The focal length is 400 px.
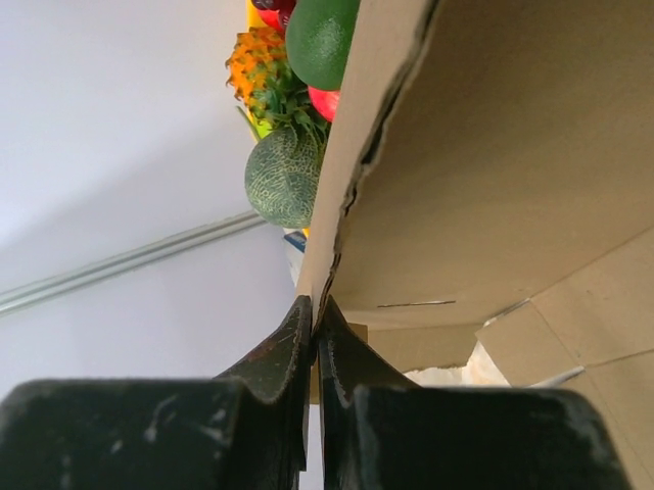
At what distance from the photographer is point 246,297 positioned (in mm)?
831

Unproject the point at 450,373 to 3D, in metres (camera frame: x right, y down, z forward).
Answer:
(0.138, 0.140, 0.446)

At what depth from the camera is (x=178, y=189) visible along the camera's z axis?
0.71 metres

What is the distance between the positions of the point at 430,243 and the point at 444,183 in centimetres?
5.0

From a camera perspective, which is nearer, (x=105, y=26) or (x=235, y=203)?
(x=105, y=26)

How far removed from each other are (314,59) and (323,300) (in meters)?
0.19

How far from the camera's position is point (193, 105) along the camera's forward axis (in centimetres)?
57.0

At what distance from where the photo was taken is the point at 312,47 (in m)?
0.25

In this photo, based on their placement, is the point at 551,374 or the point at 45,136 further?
the point at 45,136

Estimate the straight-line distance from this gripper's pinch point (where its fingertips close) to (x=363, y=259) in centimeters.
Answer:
5.8

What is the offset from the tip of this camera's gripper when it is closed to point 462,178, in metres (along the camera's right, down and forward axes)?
(0.054, -0.046, 0.000)

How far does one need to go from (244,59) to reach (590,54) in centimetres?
37.5

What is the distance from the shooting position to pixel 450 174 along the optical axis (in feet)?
0.48

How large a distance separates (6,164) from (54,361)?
0.38 metres

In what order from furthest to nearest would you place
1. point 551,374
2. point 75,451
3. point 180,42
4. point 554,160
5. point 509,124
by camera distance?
point 180,42, point 551,374, point 554,160, point 509,124, point 75,451

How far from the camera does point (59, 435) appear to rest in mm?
31

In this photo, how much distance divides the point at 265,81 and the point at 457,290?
0.29 meters

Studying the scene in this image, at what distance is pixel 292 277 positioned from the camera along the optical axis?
2.599 ft

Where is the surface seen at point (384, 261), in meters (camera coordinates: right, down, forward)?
(0.030, 0.007, 0.208)

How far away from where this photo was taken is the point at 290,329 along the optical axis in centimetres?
10.5

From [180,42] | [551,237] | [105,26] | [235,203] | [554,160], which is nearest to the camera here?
[554,160]

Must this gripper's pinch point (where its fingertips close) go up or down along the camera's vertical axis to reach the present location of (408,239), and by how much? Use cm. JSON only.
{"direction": "up", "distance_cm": 2.4}

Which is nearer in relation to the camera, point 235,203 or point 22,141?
point 22,141

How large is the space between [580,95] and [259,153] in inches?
14.46

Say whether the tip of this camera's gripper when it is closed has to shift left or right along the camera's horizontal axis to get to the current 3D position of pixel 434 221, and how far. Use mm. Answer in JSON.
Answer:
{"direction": "right", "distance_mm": 51}

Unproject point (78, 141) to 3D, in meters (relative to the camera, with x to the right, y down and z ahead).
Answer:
(-0.334, -0.144, 0.533)

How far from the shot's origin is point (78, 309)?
76.4 cm
